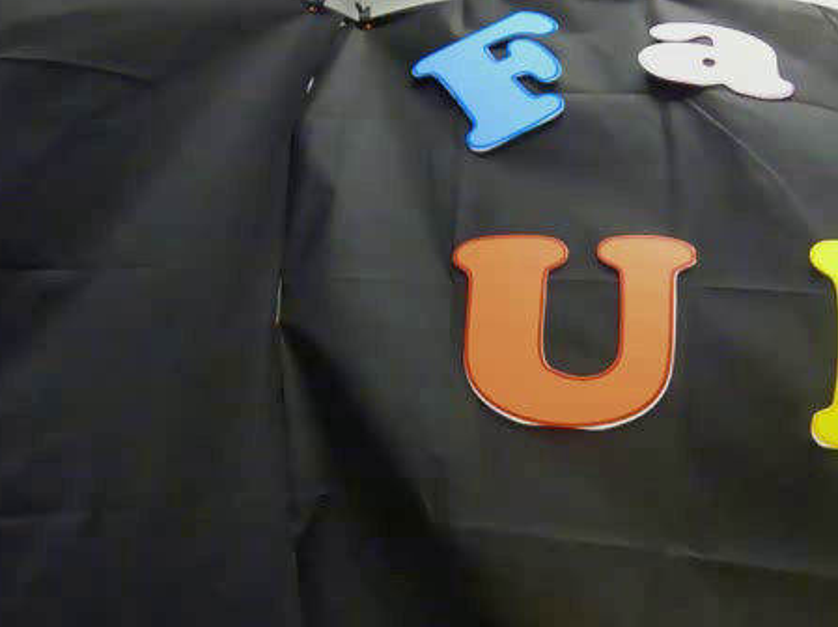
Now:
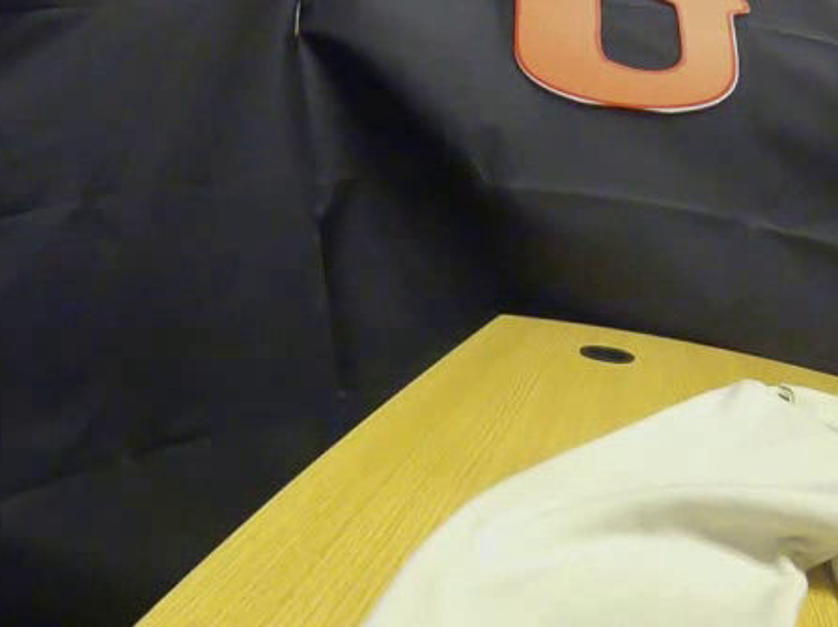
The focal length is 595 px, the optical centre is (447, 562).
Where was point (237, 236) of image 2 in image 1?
[225, 555]
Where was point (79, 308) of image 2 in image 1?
[94, 608]
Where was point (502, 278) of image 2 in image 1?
[449, 603]
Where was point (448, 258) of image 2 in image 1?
[406, 580]
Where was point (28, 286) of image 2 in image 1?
[53, 584]
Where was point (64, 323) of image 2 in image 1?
[82, 619]
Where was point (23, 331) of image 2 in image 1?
[49, 620]
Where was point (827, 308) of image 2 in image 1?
out of view
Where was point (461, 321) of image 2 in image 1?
out of view
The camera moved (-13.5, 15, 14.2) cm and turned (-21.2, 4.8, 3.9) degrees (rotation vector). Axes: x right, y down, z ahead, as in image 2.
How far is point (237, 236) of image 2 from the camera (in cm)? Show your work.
In image 1: (225, 555)
Lens distortion: too large to triangulate
Depth ≈ 53.3 cm
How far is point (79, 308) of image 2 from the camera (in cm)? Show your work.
In image 1: (94, 608)
Lens distortion: too large to triangulate
Depth ≈ 46.0 cm
